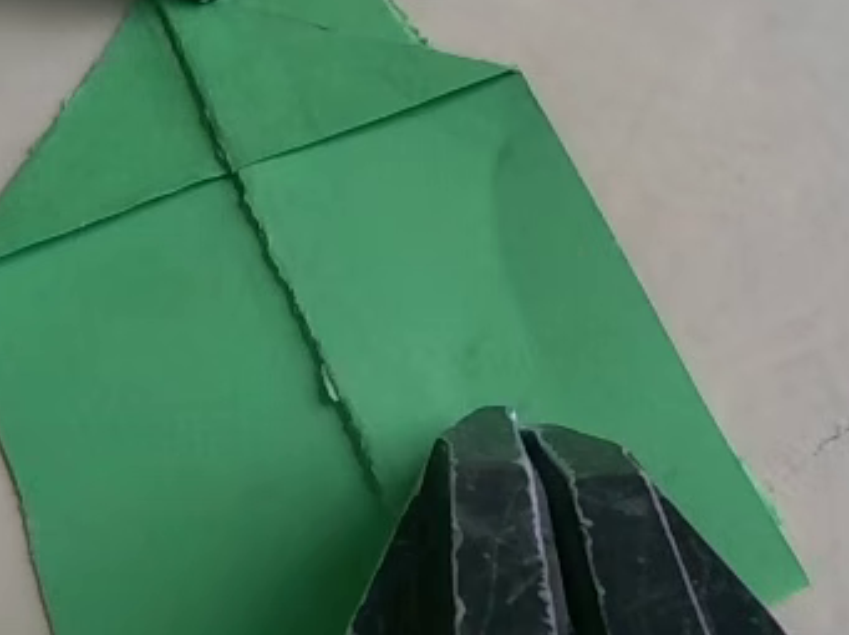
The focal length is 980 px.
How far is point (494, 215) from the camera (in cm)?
12.0
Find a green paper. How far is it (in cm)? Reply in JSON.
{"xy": [300, 237], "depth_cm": 11.9}
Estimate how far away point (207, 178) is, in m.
0.124
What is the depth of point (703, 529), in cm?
10.2
